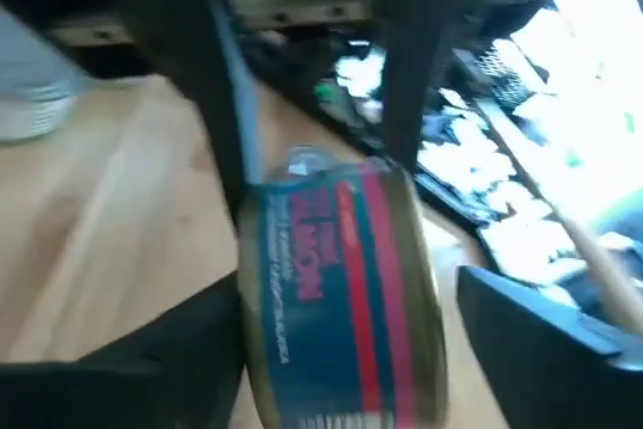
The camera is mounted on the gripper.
The side offset from the fingertips to the tin @ 336,281 works out to 0.8 cm to the left.
